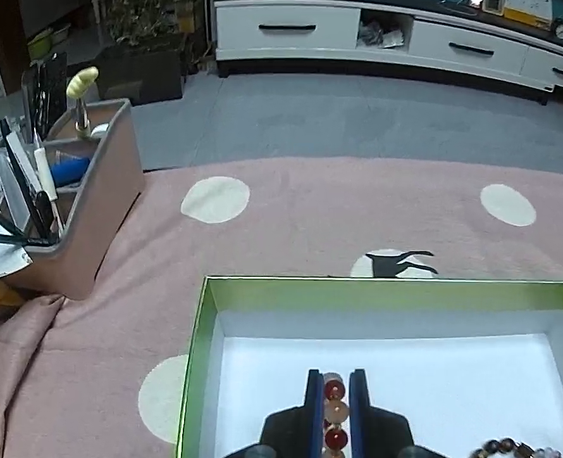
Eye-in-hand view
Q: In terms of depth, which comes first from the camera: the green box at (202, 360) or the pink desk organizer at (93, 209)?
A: The green box.
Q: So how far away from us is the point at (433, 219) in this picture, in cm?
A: 37.4 cm.
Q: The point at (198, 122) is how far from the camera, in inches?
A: 55.6 in.
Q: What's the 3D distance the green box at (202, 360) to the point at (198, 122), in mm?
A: 1321 mm.
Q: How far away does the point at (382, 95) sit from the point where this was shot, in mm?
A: 1578 mm.
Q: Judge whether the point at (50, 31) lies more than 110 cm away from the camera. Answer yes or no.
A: Yes.
